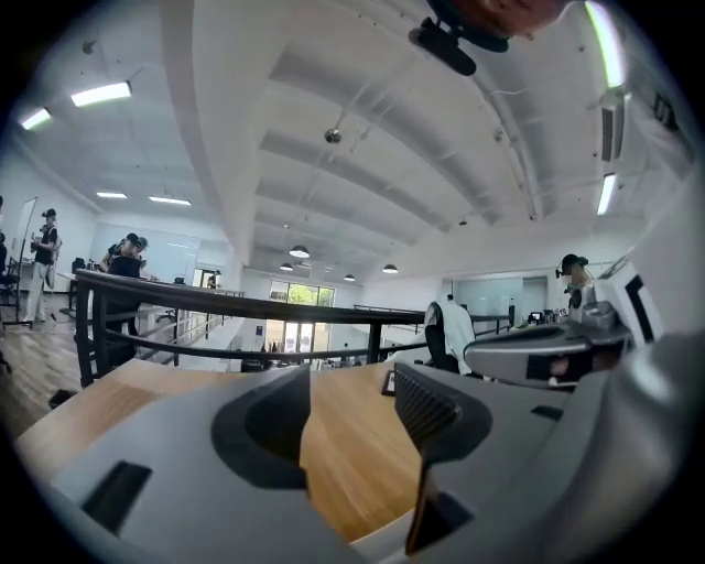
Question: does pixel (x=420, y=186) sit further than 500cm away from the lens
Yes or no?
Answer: No

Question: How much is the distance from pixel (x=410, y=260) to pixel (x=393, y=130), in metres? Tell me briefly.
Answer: The direct distance between pixel (x=410, y=260) and pixel (x=393, y=130) works out to 4.197m.

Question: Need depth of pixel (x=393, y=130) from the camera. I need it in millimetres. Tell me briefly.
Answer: In this image, the depth of pixel (x=393, y=130) is roughly 1921mm.

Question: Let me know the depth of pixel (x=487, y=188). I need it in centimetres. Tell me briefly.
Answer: Seen from the camera, pixel (x=487, y=188) lies at a depth of 271.9cm.

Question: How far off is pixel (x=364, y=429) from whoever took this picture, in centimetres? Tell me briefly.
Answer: The camera is separated from pixel (x=364, y=429) by 31.0cm.

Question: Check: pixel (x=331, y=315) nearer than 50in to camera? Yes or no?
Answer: Yes

